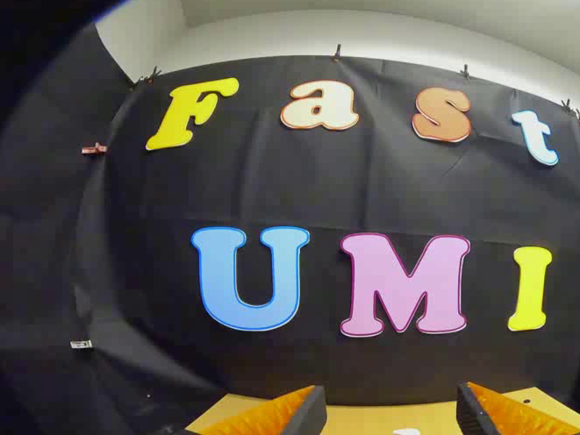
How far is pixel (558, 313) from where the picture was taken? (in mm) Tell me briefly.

603 mm or so.

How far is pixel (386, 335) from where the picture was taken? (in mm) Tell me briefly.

708 mm or so.

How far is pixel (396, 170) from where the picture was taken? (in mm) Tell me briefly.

819 mm or so.

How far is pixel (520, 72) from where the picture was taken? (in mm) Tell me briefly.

939 mm or so.

